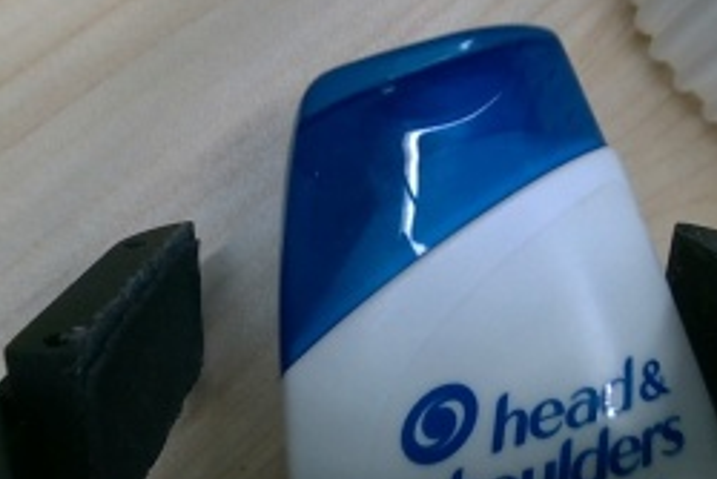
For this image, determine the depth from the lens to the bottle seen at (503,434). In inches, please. Approx. 2.9in.
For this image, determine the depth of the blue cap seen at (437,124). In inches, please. Approx. 3.1in.
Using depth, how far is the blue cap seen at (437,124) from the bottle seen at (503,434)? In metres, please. Approx. 0.038m.
